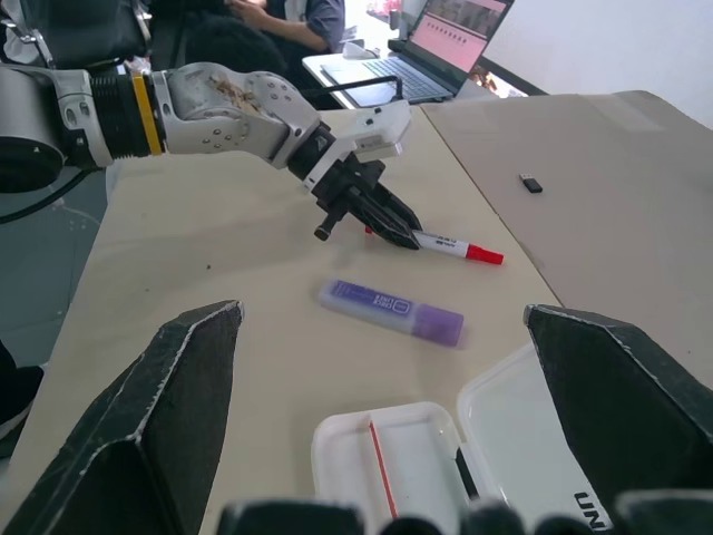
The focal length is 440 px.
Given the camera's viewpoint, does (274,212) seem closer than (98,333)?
No

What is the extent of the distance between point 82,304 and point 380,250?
0.246m

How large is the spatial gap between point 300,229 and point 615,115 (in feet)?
1.748

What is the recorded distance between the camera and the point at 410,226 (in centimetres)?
40.2

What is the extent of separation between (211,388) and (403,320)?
0.837 feet

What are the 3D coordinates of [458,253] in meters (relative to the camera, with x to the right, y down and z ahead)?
(0.093, -0.013, 0.391)

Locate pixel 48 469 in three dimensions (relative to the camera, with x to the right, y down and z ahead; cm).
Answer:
(-3.9, 2.5, 5.5)

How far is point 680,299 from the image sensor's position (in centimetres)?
36.7

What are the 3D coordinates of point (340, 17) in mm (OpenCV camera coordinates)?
(-37, -689, 1194)

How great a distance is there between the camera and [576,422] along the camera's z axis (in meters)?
0.083

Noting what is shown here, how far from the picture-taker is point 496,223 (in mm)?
437

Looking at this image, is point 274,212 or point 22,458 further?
point 274,212

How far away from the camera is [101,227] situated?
403 millimetres

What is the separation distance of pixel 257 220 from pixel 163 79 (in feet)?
0.500

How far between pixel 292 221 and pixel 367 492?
25.9 centimetres

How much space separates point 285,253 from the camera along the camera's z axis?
39.2 centimetres

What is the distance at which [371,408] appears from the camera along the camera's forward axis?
283 millimetres

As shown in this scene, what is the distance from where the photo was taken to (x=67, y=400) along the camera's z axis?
0.278 metres

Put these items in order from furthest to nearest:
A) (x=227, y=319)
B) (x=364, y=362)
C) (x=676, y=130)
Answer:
(x=676, y=130)
(x=364, y=362)
(x=227, y=319)

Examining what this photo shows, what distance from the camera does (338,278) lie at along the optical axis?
37.2 cm

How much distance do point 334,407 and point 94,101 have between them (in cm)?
25.7

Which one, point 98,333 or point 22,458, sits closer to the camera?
point 22,458

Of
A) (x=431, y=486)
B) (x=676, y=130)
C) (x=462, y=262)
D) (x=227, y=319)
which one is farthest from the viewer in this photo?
(x=676, y=130)
